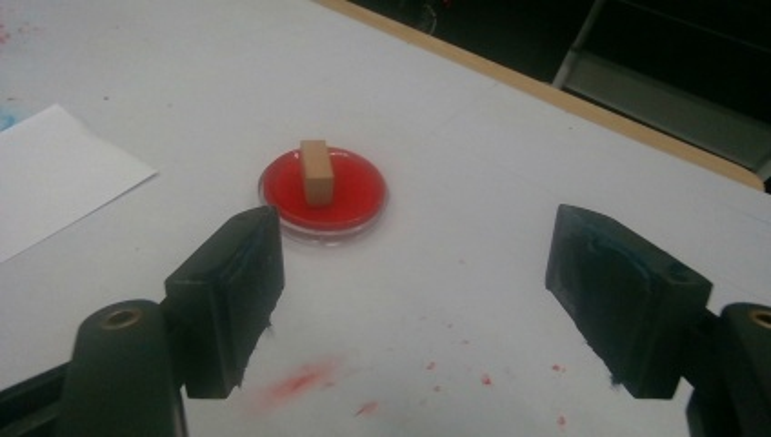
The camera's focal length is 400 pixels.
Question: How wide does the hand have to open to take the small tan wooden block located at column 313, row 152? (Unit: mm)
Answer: Roughly 16 mm

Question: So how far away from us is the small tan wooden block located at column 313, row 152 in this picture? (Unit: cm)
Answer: Roughly 22.9 cm

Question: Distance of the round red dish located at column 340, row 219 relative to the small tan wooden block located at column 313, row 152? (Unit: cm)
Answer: Roughly 4.2 cm

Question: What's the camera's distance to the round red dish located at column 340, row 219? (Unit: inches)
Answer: Roughly 8.9 in

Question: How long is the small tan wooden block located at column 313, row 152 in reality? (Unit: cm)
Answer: Roughly 3.8 cm

